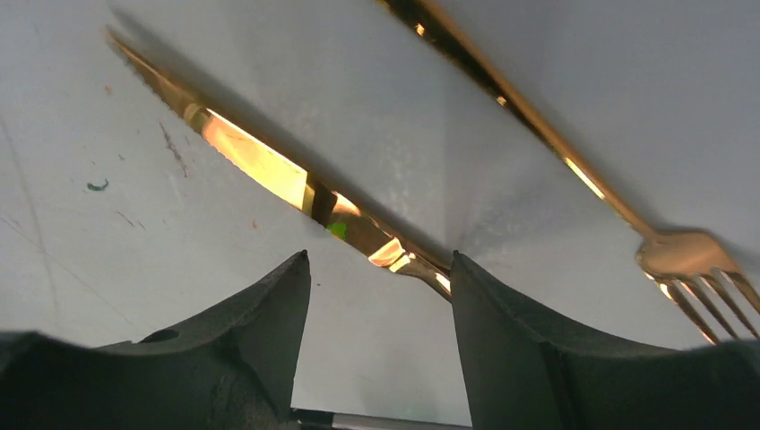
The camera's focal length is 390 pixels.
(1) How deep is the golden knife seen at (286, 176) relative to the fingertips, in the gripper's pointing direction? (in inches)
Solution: Around 0.6 inches
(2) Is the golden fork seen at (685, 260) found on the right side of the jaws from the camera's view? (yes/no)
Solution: Yes
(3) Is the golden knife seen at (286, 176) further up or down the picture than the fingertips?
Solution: Up
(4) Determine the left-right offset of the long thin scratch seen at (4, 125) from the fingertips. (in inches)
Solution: 5.2 inches left
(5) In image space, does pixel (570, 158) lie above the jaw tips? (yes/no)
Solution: Yes
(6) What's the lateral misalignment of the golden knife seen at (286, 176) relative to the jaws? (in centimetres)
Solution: 3.2 centimetres left
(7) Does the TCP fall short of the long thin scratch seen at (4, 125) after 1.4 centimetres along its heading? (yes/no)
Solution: Yes
